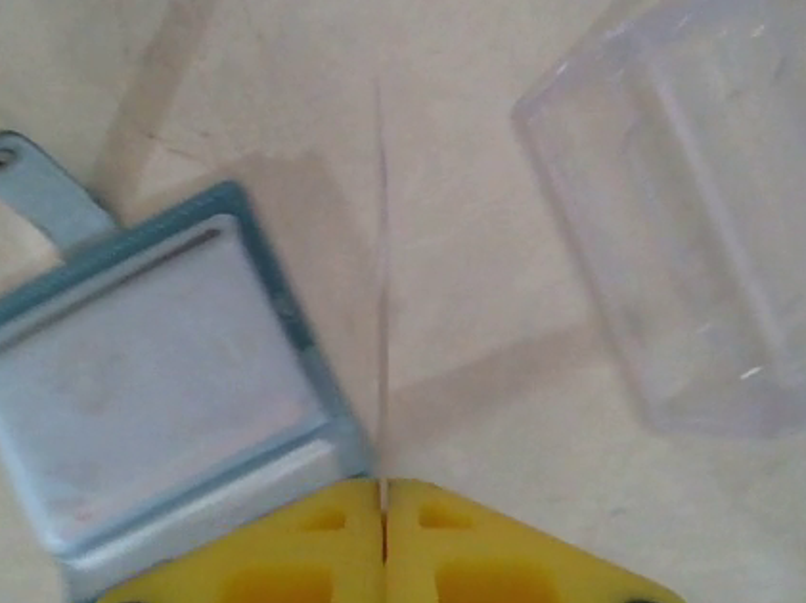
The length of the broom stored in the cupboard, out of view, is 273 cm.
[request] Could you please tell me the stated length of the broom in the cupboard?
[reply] It is 273 cm.
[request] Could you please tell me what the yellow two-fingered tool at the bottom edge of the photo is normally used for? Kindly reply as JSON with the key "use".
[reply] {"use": "gripping and picking up objects"}
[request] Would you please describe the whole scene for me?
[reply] The view looks down on a pale beige surface with some darker, shadow-like bands across it. On the left is a flat, roughly rectangular teal and grey object with a handle-like strap or tab, and on the right is a clear, see-through plastic container or tray that is partly out of view. A pair of yellow gripper fingers meets at the bottom edge.
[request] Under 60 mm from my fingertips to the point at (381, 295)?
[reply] no
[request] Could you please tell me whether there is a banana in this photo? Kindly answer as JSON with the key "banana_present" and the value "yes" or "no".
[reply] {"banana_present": "no"}
